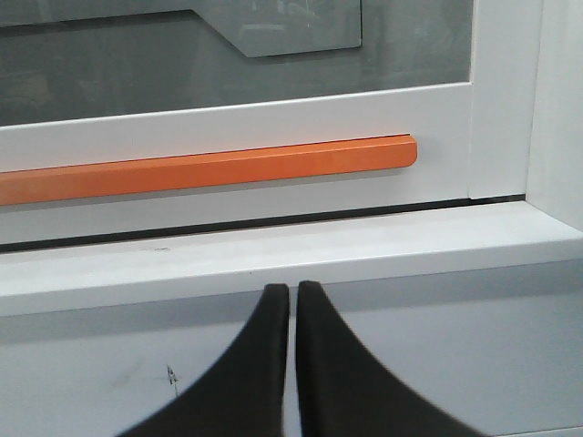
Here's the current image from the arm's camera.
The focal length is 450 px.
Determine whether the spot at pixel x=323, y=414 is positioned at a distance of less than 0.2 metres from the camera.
yes
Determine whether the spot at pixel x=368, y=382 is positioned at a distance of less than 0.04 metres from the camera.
no
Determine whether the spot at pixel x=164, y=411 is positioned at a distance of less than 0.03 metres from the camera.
no
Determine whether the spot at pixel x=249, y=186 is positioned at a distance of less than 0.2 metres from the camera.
no
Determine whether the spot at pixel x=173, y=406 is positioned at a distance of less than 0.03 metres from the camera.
no
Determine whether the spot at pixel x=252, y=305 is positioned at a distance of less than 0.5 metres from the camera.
yes
